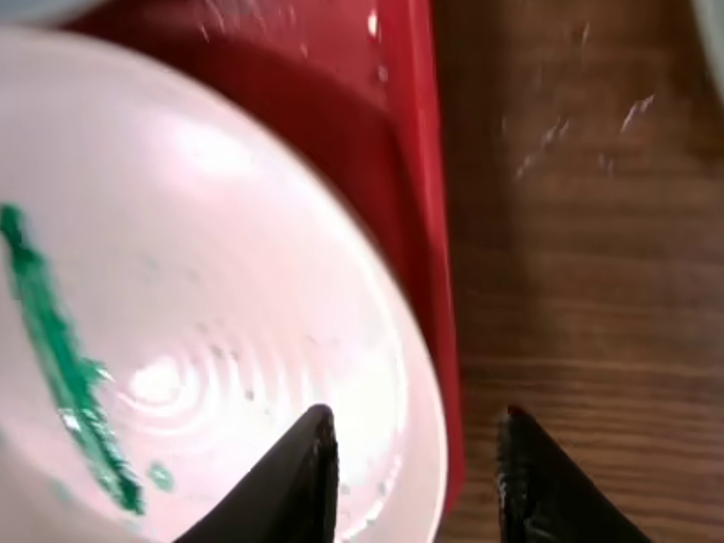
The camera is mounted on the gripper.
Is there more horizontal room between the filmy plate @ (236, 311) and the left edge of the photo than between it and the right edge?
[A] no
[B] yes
A
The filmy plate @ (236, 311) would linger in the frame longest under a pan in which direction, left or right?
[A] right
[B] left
B
